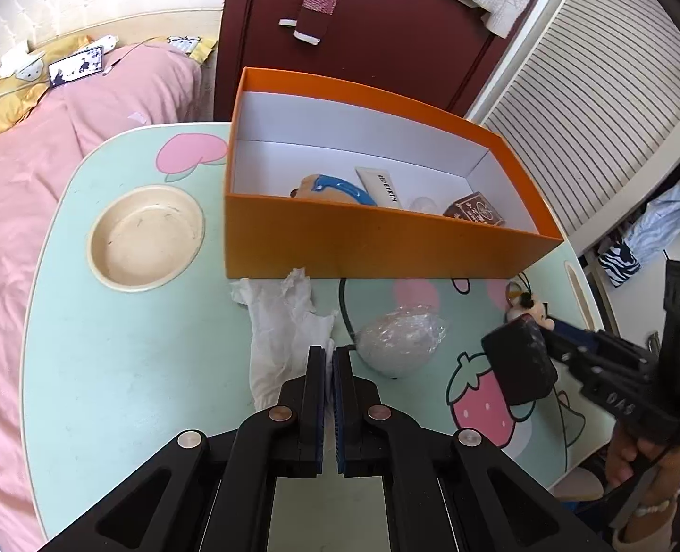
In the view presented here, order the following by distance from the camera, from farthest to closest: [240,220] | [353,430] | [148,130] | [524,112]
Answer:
[524,112]
[148,130]
[240,220]
[353,430]

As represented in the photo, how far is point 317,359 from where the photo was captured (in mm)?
105

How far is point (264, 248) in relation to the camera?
132 mm

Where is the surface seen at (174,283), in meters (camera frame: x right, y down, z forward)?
(-0.089, 0.004, 0.139)

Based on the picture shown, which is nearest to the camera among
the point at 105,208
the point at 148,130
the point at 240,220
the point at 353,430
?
the point at 353,430

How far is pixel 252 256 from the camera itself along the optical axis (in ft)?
0.44

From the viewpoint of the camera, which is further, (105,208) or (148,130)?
(148,130)

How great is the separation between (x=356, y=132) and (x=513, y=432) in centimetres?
26.1

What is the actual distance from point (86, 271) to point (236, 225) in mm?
107

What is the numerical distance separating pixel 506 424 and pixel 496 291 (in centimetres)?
10.8

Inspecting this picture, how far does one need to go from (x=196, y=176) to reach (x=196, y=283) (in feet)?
0.28

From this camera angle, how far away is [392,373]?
13.9 centimetres

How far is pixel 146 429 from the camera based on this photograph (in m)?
0.10

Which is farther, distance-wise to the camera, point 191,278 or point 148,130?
point 148,130

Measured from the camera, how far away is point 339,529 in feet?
0.34

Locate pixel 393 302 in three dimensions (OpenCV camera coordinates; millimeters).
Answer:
(33, 16, 178)

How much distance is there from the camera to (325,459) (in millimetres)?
121

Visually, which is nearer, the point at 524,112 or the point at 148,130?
the point at 148,130

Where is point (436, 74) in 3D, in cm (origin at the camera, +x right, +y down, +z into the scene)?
(30.4, -61.6, 69.3)

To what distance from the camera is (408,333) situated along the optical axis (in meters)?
0.13

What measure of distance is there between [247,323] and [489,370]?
162 millimetres

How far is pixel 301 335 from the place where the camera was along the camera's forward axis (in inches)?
5.62

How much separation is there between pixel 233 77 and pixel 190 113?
25.7 centimetres
